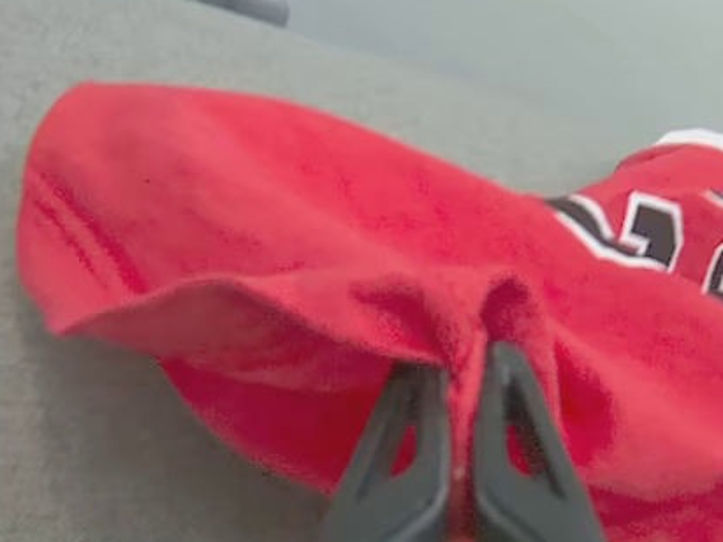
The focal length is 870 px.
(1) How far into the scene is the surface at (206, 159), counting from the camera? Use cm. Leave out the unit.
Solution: 17.7
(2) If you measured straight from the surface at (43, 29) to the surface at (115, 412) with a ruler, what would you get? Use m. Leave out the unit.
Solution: 0.142
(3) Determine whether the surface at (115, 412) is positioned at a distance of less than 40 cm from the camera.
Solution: yes
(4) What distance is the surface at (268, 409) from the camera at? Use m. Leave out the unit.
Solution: 0.152
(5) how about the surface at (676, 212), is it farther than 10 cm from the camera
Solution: yes
